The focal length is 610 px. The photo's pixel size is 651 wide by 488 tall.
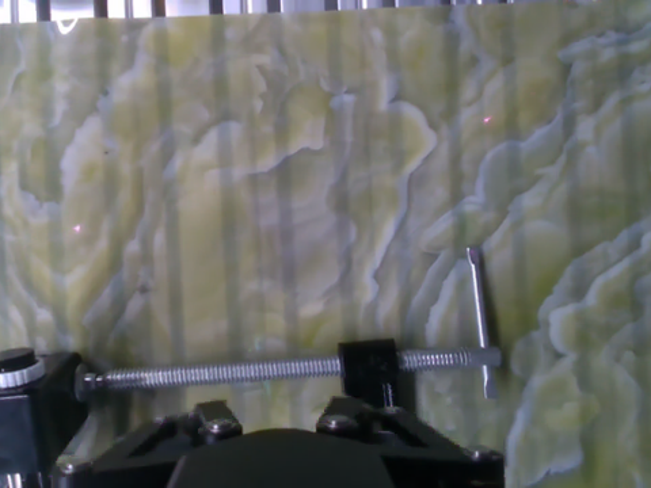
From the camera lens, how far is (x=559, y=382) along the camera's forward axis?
0.441 metres

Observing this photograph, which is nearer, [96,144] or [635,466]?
[96,144]

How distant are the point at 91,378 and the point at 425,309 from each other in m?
0.233

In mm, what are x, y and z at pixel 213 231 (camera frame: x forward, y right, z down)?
(424, -78, -9)

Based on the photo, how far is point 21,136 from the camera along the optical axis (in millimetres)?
415

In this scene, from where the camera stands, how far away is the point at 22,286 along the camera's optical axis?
0.416 metres

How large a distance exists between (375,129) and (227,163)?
0.348 ft

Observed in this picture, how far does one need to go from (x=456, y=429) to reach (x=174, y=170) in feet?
0.876

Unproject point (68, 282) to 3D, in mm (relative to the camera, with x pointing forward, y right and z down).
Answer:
(418, -179, 27)

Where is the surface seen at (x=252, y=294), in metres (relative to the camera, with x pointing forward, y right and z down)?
(0.427, -0.051, 0.036)

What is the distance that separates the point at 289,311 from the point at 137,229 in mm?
120

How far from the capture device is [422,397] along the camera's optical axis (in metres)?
0.434

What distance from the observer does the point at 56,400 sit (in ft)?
1.165

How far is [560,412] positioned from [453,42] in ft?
0.883

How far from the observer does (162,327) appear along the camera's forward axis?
0.423 m

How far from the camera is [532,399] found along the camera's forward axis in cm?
44.0

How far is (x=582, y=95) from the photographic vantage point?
0.440 metres

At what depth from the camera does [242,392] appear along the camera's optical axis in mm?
425

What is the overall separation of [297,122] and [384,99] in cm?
6.3
